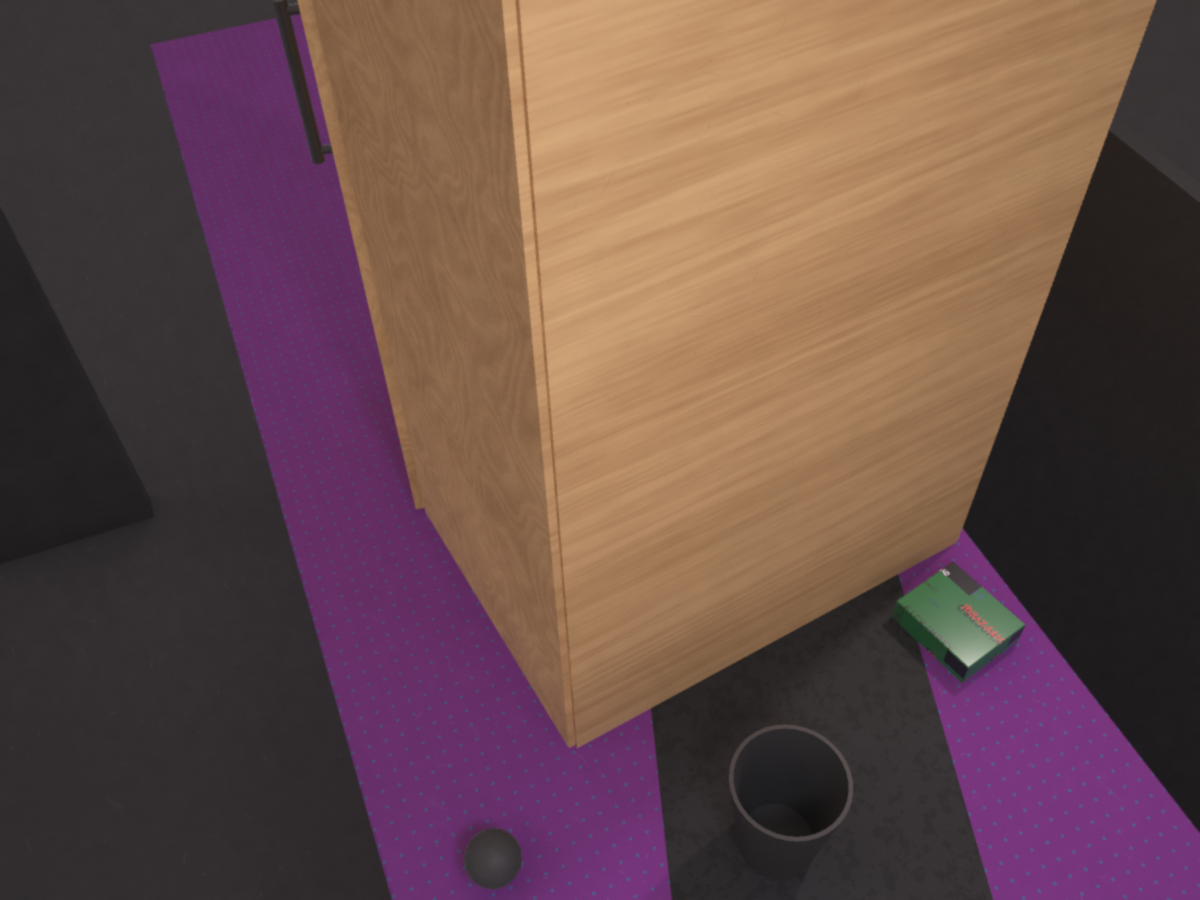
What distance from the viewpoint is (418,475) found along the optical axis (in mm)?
1032

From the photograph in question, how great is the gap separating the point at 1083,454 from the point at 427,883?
0.881 metres

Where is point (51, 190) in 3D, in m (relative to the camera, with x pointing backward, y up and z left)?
(-2.669, 0.612, 1.293)

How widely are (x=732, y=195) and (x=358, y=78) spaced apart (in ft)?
0.812

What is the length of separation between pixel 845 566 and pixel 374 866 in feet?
3.184

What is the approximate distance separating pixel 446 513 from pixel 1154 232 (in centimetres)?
73.0

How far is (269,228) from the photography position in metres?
1.368

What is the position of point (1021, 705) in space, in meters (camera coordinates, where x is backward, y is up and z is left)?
(-0.933, -0.211, -0.348)

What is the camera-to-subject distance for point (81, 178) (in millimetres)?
2698

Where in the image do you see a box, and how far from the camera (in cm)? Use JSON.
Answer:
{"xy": [957, 621], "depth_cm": 95.6}

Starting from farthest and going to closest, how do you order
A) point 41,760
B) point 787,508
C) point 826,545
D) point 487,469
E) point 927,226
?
point 41,760
point 826,545
point 787,508
point 487,469
point 927,226

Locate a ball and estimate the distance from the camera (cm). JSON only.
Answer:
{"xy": [493, 858], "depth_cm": 81.7}

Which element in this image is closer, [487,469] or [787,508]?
[487,469]

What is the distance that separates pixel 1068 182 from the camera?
0.729 m

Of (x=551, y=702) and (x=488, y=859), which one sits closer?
(x=488, y=859)

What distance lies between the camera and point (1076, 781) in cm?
88.9

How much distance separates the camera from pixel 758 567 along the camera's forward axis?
0.868 m

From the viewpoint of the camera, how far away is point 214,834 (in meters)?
1.637

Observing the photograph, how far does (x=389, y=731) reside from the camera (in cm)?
92.9
